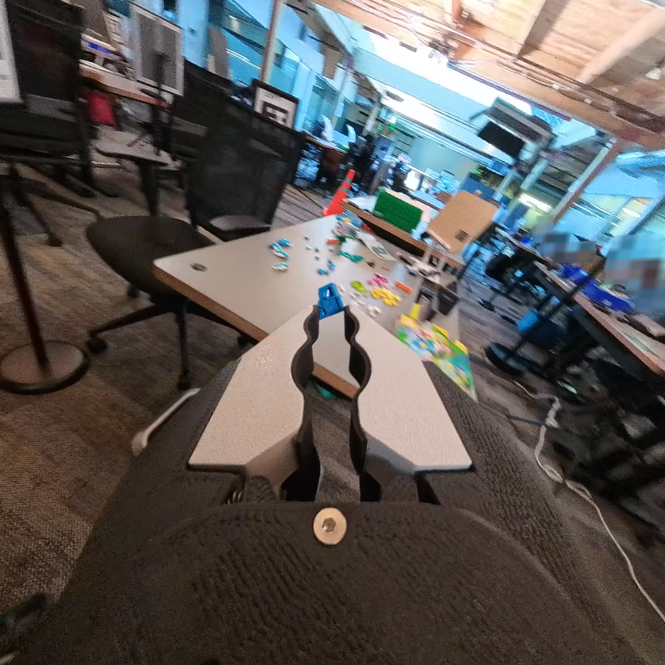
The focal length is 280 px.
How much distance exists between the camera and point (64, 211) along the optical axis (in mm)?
1799

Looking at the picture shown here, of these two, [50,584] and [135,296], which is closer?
[50,584]

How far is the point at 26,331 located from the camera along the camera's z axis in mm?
1096

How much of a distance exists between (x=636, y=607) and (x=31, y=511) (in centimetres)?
224.6

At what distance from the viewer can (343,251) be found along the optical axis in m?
1.146

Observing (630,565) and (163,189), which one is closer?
(630,565)

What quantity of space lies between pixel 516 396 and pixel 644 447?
705mm

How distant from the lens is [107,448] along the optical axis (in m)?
0.905

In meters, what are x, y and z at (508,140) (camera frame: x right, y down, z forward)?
(0.813, -0.886, 1.287)

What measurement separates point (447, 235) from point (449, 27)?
5.982m

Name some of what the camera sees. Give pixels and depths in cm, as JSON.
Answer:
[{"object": "small blue brick", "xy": [329, 301], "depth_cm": 14.6}, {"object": "black office chair", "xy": [144, 245], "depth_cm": 105.7}, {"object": "bright printed box", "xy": [437, 347], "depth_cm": 67.4}, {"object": "round-based stand", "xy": [39, 363], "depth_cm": 98.5}, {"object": "pale table", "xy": [237, 277], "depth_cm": 69.5}]

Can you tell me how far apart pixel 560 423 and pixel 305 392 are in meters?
1.947

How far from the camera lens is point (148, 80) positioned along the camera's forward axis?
1.607 metres

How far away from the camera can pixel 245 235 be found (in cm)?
97.6

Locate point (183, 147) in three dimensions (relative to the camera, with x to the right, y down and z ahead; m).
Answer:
(-1.244, -1.547, 2.328)

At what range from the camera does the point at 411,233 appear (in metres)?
1.601

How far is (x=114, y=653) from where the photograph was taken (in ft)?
0.123

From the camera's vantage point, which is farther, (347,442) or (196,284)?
(347,442)
